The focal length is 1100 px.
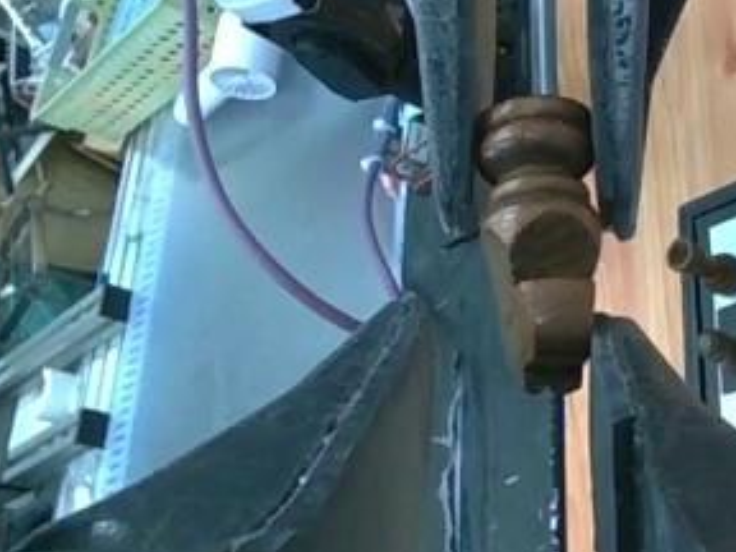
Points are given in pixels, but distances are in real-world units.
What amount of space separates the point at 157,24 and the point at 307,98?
195mm

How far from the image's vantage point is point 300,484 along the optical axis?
0.293 feet

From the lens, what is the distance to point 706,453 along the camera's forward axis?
0.292 ft

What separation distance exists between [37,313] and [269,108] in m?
2.136

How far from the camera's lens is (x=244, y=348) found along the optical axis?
782 mm

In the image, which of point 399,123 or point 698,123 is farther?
point 399,123

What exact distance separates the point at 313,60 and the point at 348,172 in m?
0.195

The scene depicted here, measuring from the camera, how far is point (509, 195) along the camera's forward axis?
143 mm

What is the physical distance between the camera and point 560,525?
48.5cm

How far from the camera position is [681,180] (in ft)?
1.587

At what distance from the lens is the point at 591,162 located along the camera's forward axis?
14.7 cm

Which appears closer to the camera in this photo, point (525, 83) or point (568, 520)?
point (568, 520)

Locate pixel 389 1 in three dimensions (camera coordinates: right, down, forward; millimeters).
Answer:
(12, -138, 547)

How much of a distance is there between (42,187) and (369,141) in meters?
2.470

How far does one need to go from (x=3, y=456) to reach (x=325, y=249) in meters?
0.481

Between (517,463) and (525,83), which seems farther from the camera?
(525,83)

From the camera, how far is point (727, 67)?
1.572 feet

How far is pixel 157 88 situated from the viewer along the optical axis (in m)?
1.048

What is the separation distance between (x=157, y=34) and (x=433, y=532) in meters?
0.572

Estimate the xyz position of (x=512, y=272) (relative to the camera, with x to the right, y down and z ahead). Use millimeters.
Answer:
(19, -1, 142)

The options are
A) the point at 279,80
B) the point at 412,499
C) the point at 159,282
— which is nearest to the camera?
the point at 412,499

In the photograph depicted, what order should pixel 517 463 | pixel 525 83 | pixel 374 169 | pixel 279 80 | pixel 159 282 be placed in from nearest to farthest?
pixel 517 463, pixel 525 83, pixel 374 169, pixel 279 80, pixel 159 282

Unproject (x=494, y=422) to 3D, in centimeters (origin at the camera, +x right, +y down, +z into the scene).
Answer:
(6.3, 7.2, 54.3)
